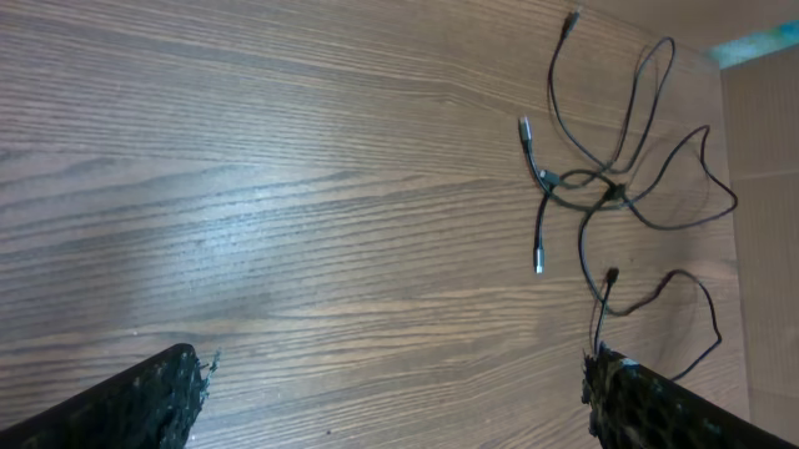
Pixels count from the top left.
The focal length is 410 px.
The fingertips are 257mm off the tabletop.
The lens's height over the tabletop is 342mm.
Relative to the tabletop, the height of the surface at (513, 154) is 0mm.
